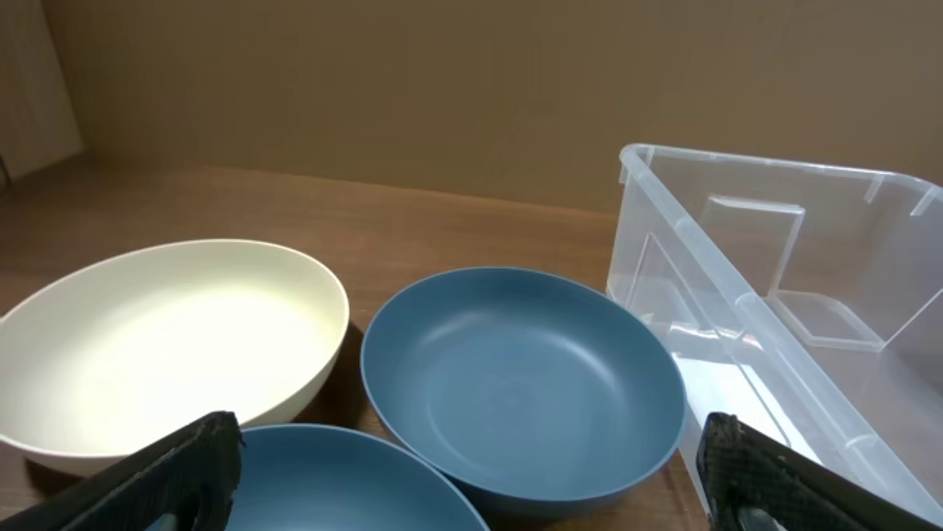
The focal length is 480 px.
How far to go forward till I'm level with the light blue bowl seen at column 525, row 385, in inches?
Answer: Ignoring sideways offset, the light blue bowl seen at column 525, row 385 is ahead of the fingertips along the approach axis by 7.8 inches.
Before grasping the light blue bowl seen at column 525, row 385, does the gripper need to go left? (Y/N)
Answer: N
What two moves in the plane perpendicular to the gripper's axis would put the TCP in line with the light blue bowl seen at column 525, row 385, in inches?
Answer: To center the light blue bowl seen at column 525, row 385 on the tool axis, the gripper moves 1.5 inches to the right and 6.0 inches down.
